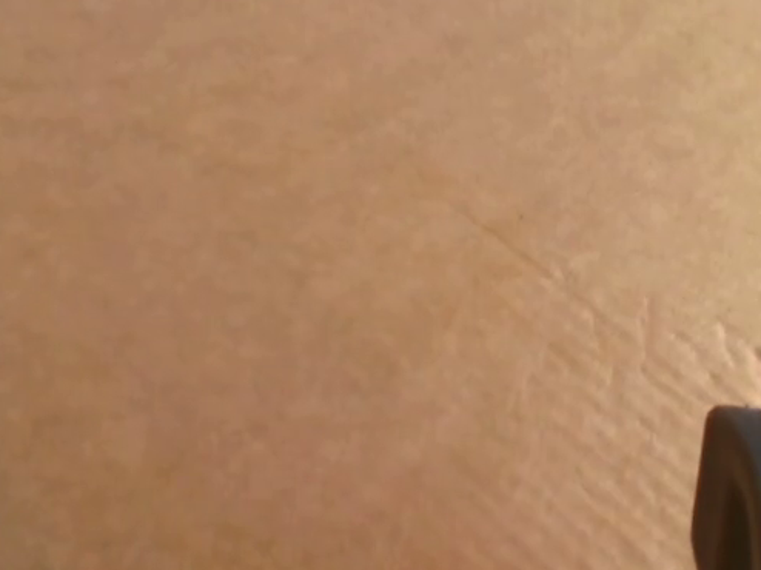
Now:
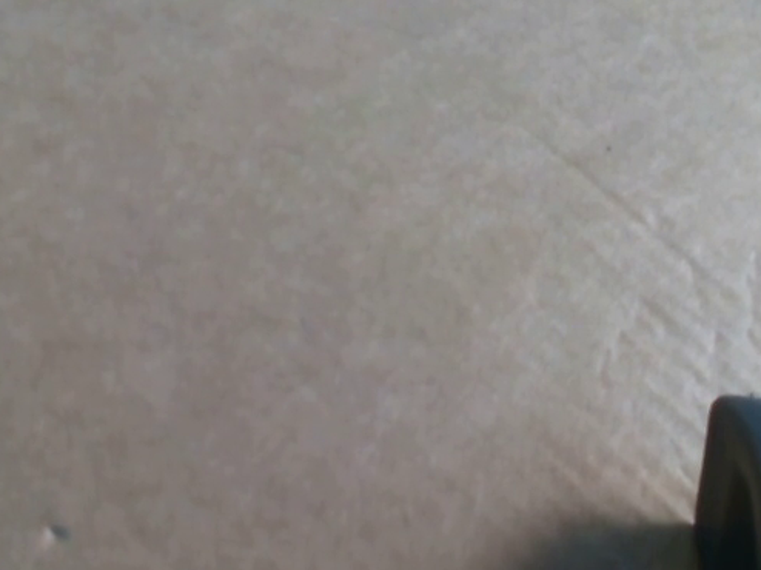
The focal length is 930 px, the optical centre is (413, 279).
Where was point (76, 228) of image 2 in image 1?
[59, 320]
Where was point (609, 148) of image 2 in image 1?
[521, 217]
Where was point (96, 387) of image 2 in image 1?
[78, 453]
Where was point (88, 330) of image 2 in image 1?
[70, 405]
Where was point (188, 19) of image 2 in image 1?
[153, 133]
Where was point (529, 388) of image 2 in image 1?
[449, 429]
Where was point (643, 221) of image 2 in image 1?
[550, 278]
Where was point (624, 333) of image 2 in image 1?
[533, 374]
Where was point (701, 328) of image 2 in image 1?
[600, 367]
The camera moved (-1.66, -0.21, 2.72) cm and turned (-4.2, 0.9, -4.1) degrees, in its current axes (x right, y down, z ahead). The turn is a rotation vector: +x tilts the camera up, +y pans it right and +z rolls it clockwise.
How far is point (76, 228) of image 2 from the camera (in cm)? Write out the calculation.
Same point in image 1: (59, 320)
Lens distortion: small
With the camera's turn undone = (59, 320) rotated by (4.2, -0.9, 4.1) degrees = (42, 226)
Shift in x = 42 - 76 = -34 px
Pixels from centre = 42 - 413 = -371 px
Depth = (focal length * move right - pixels from centre * move ahead) / shift = (930 * (-1.66) - (-371) * 2.72) / (-34) = (-1543.8 - (-1009.12)) / (-34) = -534.68 / (-34) = 15.7 cm
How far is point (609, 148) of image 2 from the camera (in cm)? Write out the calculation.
Same point in image 1: (521, 217)
Lens distortion: small
With the camera's turn undone = (521, 217) rotated by (4.2, -0.9, 4.1) degrees = (514, 156)
Shift in x = 514 - 609 = -95 px
Pixels from centre = 514 - 413 = 101 px
Depth = (focal length * move right - pixels from centre * move ahead) / shift = (930 * (-1.66) - 101 * 2.72) / (-95) = (-1543.8 - 274.72) / (-95) = -1818.52 / (-95) = 19.1 cm
